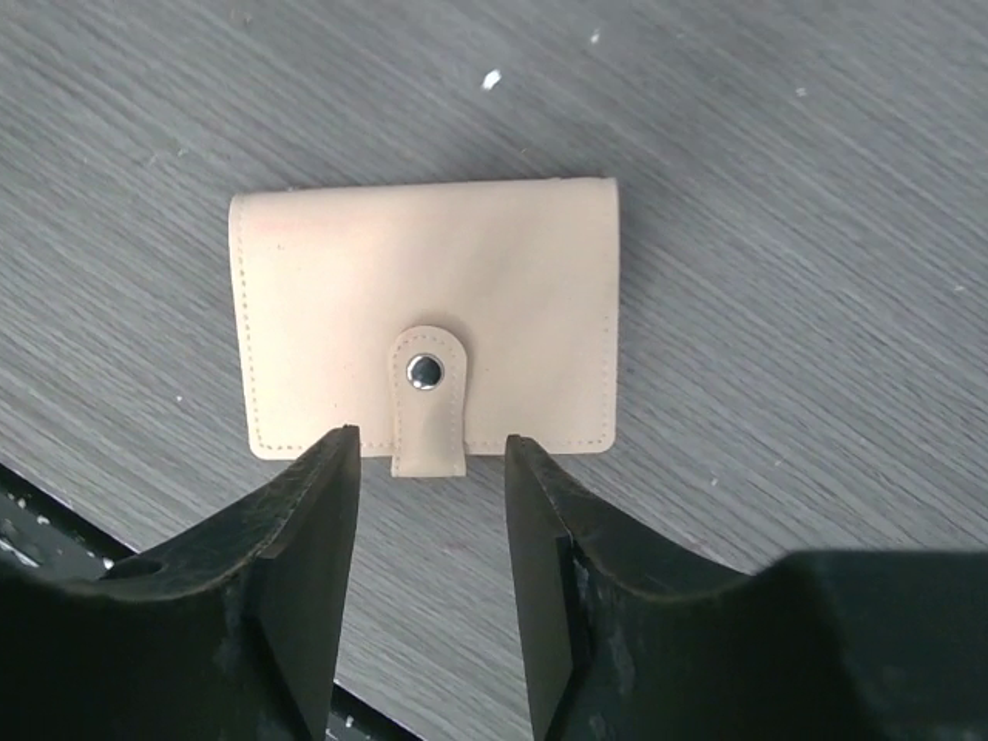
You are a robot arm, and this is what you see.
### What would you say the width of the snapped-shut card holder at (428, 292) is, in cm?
Maybe 10.3 centimeters.

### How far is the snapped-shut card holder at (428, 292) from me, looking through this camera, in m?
0.180 meters from the camera.

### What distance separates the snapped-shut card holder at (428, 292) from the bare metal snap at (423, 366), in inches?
I get 0.8 inches.

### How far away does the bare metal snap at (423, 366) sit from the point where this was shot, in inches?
Roughly 7.2 inches from the viewpoint.

